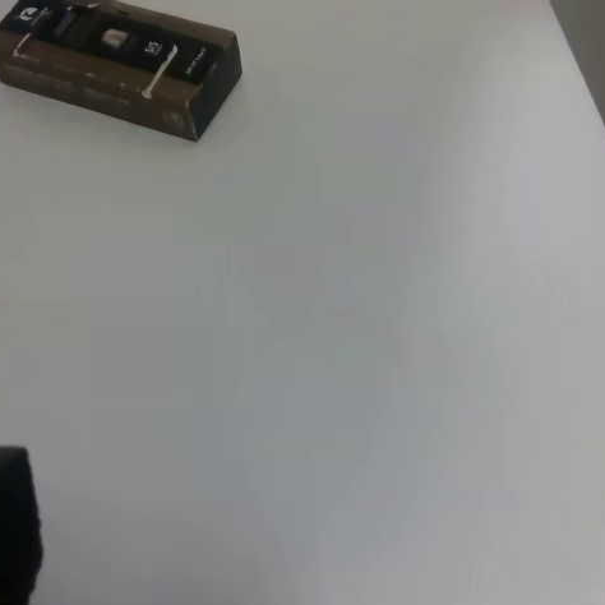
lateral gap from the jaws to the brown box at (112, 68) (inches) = left by 5.5
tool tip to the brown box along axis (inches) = 15.8
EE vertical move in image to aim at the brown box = up
